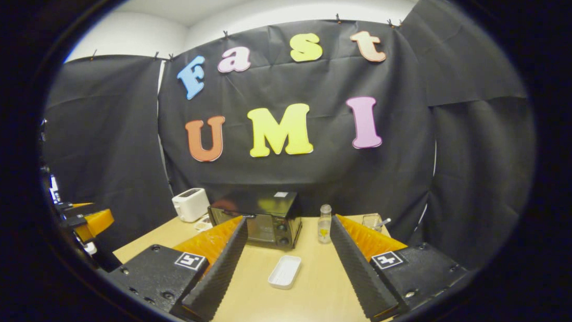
How far away from the viewer does the white rectangular plastic tray at (284,271) sit (cm)?
=> The distance between the lens and the white rectangular plastic tray at (284,271) is 41.8 cm.
camera to pixel (208,176) longer than camera to pixel (371,112)? Write 1 for yes and 0 for no.
=> 1
Distance from camera: which is greater, pixel (178,83) or pixel (338,67)?
=> Depth comparison of pixel (178,83) and pixel (338,67): the farther is pixel (178,83).
Let me know the depth of pixel (264,138). (Unit: cm)
=> The camera sees pixel (264,138) at a depth of 92.3 cm.
